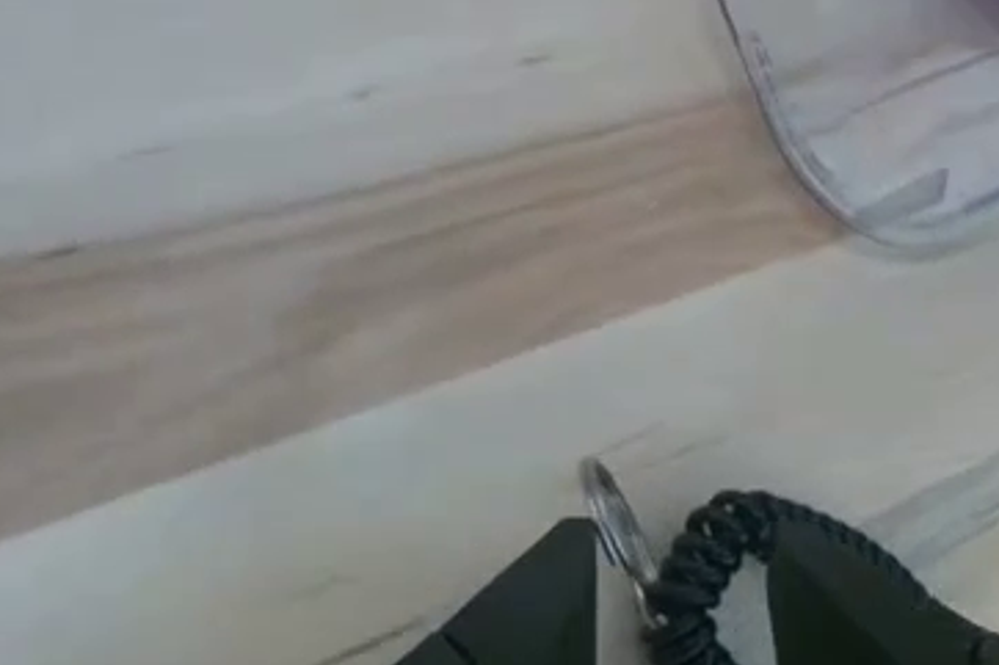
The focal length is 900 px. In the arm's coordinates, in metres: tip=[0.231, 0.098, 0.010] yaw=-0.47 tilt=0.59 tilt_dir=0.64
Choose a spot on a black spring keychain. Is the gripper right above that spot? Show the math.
Black spring keychain: at (702, 627)
Going straight down, the gripper lands at: (620, 566)
Error right in the image ≈ 0.013 m
Error up in the image ≈ -0.009 m
Image right, in the arm's axes = (cos(yaw), sin(yaw)) = (cos(-0.47), sin(-0.47)) = (0.892, -0.453)
Image up, in the arm's axes = (-sin(yaw), cos(yaw)) = (0.453, 0.892)
Move = error right * image right + error up * image up = 0.013 * (0.892, -0.453) + (-0.009) * (0.453, 0.892) = (0.008, -0.014) m
New position = tip + move = (0.231, 0.098) + (0.008, -0.014) = (0.239, 0.084) m
Length of the move = sqrt(0.008^2 + (-0.014)^2) = 0.016 m
Lined up (within 0.02 m)? 0.016 < 0.02, so yes
